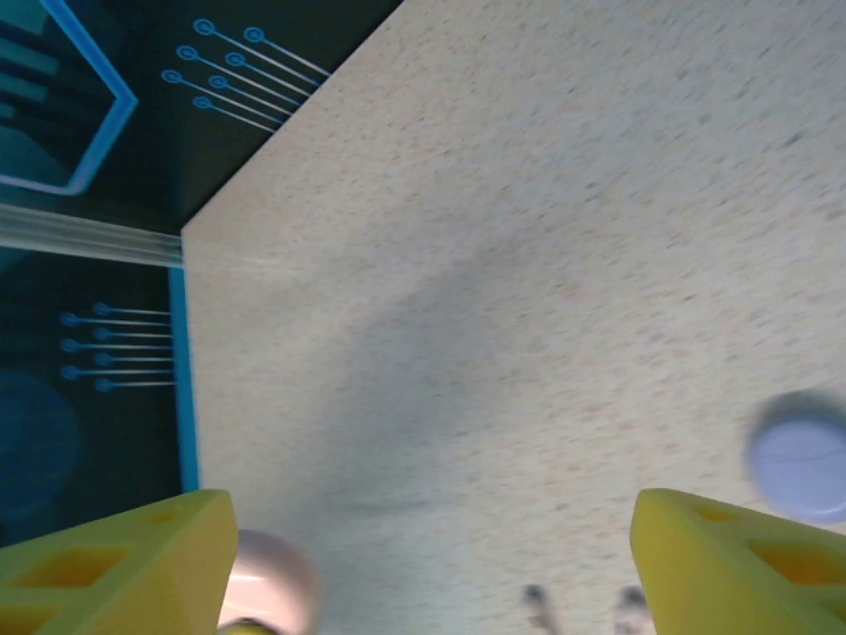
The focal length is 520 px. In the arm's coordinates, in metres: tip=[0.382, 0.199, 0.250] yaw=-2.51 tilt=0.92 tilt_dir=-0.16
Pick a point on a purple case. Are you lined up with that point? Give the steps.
Purple case: pixel (805, 457)
Spot straight below the gripper: (745, 434)
Error right in the picture ≈ 0.028 m
Error up in the picture ≈ -0.008 m
Picture right, in the arm's axes = (cos(yaw), sin(yaw)) = (cos(-2.51), sin(-2.51)) = (-0.807, -0.590)
Picture up, in the arm's axes = (-sin(yaw), cos(yaw)) = (0.590, -0.807)
Move = error right * picture right + error up * picture up = 0.028 * (-0.807, -0.590) + (-0.008) * (0.590, -0.807) = (-0.027, -0.010) m
Target = tip + move = (0.382, 0.199) + (-0.027, -0.010) = (0.355, 0.189) m
Length of the move = sqrt((-0.027)^2 + (-0.010)^2) = 0.029 m
Lined up (within 0.02 m)? 0.029 >= 0.02, so no
